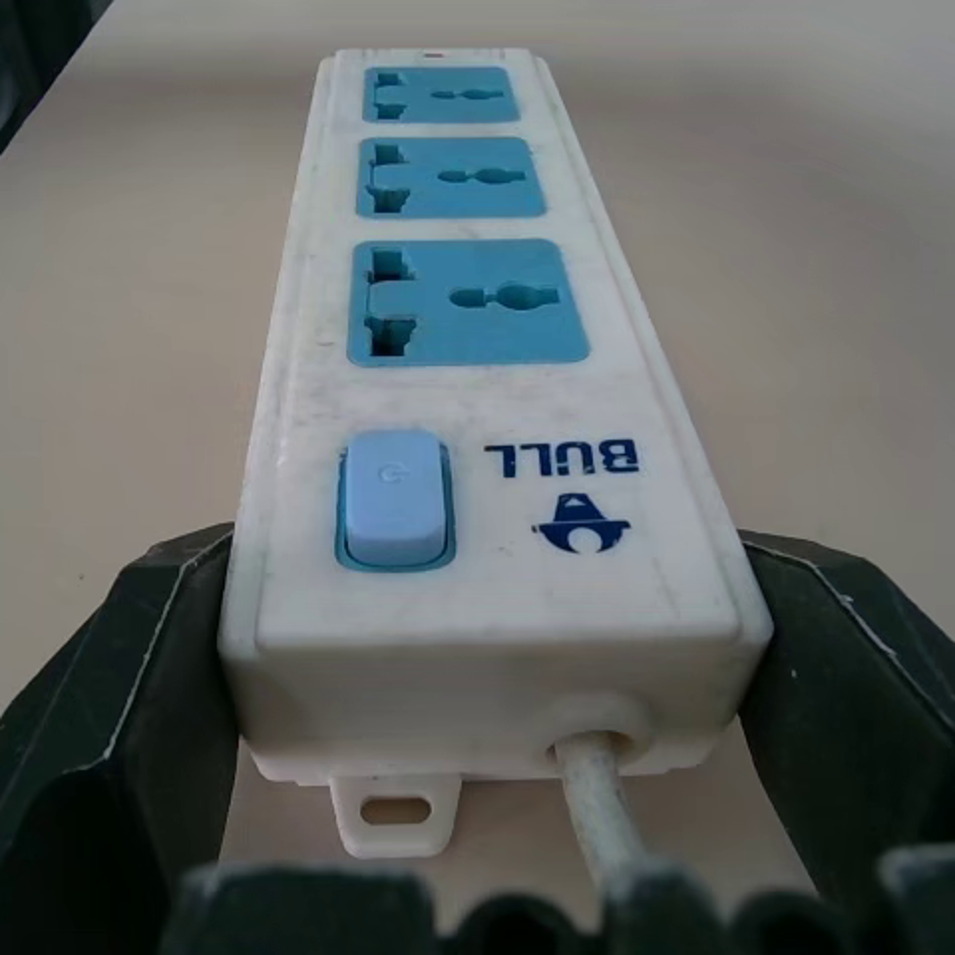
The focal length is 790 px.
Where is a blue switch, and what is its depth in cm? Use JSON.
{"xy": [392, 506], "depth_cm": 8.2}
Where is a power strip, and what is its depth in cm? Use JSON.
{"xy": [490, 566], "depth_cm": 8.1}
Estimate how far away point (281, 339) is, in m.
0.11
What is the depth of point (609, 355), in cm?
10.5
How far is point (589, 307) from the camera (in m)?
0.11
